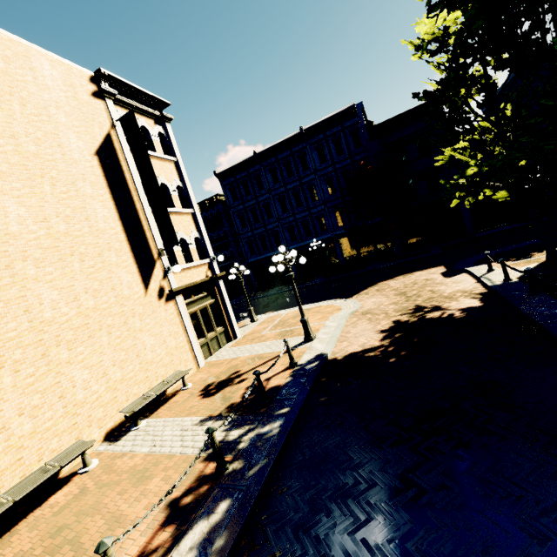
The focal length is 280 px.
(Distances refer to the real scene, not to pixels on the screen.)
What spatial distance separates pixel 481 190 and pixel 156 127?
2281 centimetres

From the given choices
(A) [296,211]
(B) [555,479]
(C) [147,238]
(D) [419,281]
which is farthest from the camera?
(A) [296,211]

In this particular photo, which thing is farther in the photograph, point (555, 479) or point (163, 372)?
point (163, 372)

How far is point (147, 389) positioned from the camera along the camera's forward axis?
9.14 meters

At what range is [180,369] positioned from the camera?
414 inches

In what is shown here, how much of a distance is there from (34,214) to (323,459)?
9189 mm

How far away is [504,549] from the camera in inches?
113

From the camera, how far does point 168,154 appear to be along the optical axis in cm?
1322

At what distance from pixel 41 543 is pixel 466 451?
7154 mm

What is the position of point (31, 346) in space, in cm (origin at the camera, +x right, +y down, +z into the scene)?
(-599, 166, 676)

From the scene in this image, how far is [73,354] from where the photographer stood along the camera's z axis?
24.6ft

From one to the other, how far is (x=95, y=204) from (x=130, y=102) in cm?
535

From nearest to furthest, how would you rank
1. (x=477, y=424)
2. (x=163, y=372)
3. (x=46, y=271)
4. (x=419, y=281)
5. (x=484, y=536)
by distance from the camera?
(x=484, y=536)
(x=477, y=424)
(x=46, y=271)
(x=163, y=372)
(x=419, y=281)

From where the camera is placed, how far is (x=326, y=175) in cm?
2586

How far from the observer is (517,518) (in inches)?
122

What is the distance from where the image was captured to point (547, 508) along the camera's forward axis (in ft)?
10.2

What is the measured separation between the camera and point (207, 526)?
405cm

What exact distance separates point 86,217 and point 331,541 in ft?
32.7

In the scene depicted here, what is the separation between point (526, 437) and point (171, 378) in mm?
9068

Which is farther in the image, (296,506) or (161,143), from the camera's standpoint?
(161,143)

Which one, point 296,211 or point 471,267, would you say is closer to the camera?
point 471,267

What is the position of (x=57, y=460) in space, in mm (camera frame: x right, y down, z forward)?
(-4974, 4094, 6254)

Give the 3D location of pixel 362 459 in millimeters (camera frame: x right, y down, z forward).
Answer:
(1370, 2960, 4543)
